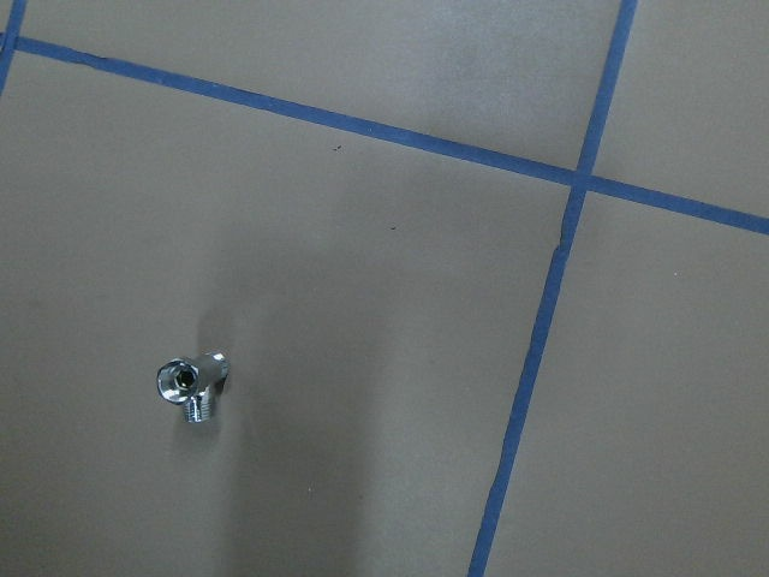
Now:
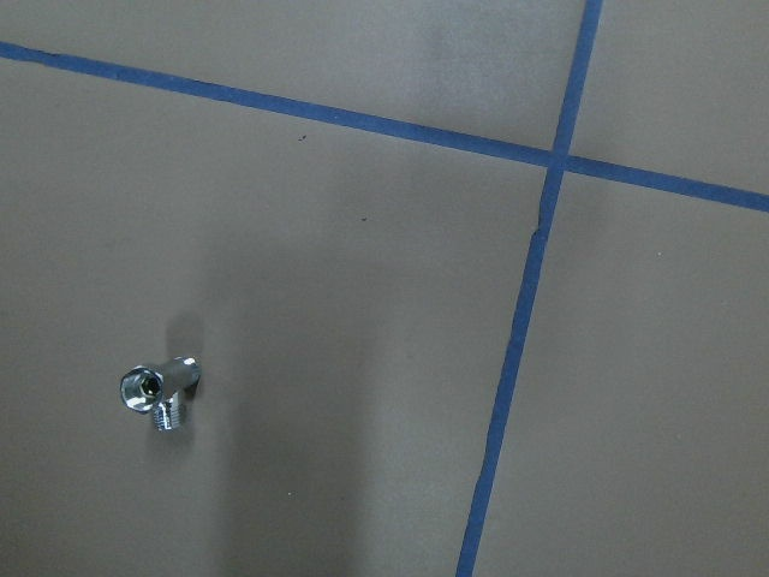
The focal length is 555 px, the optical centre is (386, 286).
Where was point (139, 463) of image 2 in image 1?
[165, 453]
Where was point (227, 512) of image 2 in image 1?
[248, 505]
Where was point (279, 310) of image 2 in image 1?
[307, 312]
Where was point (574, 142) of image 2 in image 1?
[598, 163]
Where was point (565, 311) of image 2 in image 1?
[583, 325]
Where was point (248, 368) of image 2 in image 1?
[274, 366]
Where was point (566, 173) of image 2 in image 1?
[589, 193]
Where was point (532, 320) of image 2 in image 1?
[551, 332]
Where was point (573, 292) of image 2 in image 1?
[591, 307]
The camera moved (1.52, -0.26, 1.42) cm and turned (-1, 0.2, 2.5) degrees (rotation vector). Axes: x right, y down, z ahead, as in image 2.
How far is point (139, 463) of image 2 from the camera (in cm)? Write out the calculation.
Same point in image 1: (165, 453)
Lens distortion: small
Corrected for the turn = (165, 453) rotated by (1, -0.2, -2.5) degrees = (171, 452)
Parallax in x = 171 - 139 = 32 px
Pixels from centre = 171 - 386 = -215 px
Depth = (focal length · move right - pixels from centre · move ahead) / parallax = (555 · 1.52 - (-215) · 1.42) / 32 = (843.6 - (-305.3)) / 32 = 1148.9 / 32 = 35.9 cm
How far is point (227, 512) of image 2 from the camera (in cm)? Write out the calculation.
Same point in image 1: (248, 505)
Lens distortion: small
Corrected for the turn = (248, 505) rotated by (1, -0.2, -2.5) degrees = (256, 500)
Parallax in x = 256 - 227 = 29 px
Pixels from centre = 256 - 386 = -130 px
Depth = (focal length · move right - pixels from centre · move ahead) / parallax = (555 · 1.52 - (-130) · 1.42) / 29 = (843.6 - (-184.6)) / 29 = 1028.2 / 29 = 35.5 cm
